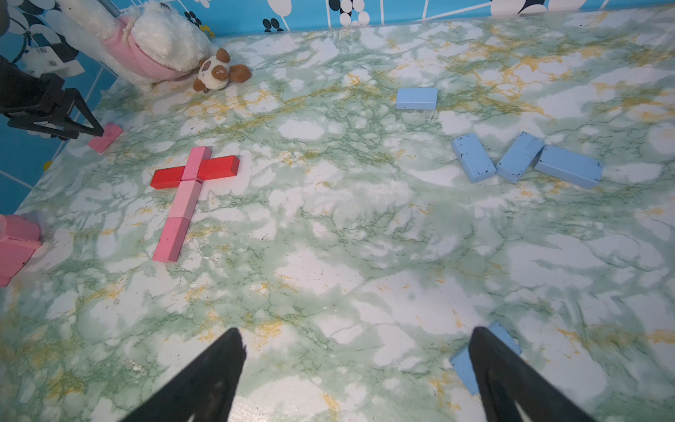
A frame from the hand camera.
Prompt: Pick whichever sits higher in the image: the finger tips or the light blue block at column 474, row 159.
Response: the light blue block at column 474, row 159

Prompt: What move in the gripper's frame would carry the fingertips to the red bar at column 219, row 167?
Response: left 21.4 cm; down 2.9 cm; forward 30.0 cm

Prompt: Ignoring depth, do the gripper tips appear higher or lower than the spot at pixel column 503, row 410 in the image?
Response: higher

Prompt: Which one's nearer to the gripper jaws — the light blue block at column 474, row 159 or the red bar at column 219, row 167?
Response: the light blue block

